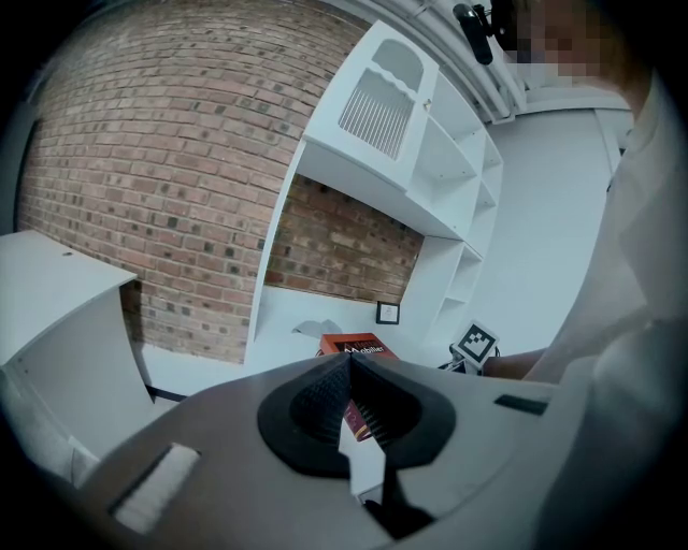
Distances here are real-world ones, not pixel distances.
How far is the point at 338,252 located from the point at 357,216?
19.0cm

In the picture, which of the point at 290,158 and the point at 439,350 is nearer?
the point at 290,158

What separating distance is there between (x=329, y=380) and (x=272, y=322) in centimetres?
48.9

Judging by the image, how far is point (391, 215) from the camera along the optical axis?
69.2 cm

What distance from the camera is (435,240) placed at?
29.60 inches

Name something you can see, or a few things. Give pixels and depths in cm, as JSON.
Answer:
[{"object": "books", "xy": [353, 347], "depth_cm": 38.7}]

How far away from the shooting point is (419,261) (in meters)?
0.82

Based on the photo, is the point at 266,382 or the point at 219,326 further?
the point at 219,326

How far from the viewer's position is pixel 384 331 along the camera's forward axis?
718 millimetres

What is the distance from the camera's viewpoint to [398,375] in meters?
0.07

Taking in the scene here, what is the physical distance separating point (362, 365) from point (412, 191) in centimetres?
83.2

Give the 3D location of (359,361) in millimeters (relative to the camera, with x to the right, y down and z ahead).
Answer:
(8, 56, 95)

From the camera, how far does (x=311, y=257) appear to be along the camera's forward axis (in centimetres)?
68.9

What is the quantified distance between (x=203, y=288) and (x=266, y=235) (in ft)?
1.13

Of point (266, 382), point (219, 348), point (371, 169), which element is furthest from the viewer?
point (219, 348)

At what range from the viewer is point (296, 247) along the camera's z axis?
65.1cm

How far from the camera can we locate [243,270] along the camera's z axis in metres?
0.59

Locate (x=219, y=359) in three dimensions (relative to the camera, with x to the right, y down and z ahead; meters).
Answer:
(-0.635, 0.434, 0.631)
